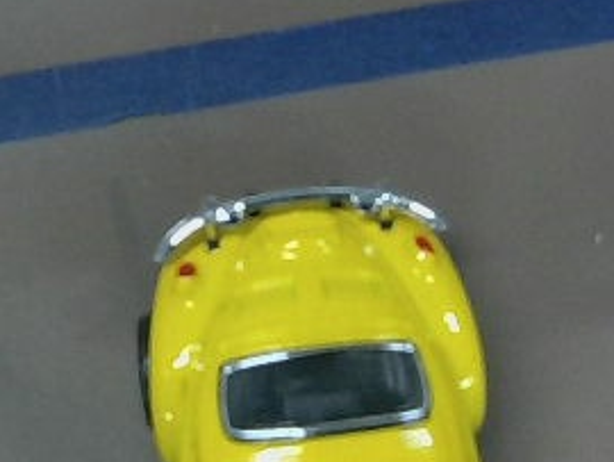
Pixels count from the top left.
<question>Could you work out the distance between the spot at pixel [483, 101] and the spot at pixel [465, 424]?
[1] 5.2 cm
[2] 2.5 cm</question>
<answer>1</answer>
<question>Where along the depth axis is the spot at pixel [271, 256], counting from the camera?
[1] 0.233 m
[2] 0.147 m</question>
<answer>2</answer>
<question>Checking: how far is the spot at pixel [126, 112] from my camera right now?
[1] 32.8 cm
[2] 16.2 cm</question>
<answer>2</answer>
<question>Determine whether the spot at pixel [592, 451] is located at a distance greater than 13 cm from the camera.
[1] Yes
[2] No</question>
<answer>1</answer>
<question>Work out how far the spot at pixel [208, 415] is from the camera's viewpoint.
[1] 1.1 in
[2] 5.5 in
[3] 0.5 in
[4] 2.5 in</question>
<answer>2</answer>
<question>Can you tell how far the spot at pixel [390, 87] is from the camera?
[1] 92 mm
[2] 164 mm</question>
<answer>2</answer>
